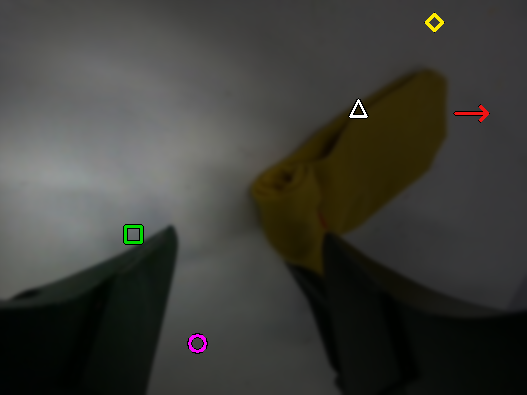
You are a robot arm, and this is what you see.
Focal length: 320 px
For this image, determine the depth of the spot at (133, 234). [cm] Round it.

~15 centimeters

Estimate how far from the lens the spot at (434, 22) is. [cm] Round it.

~21 centimeters

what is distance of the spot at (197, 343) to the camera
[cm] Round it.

~20 centimeters

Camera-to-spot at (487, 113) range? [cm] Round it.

~29 centimeters

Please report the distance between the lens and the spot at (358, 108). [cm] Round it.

~20 centimeters

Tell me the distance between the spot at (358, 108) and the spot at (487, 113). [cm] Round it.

~17 centimeters

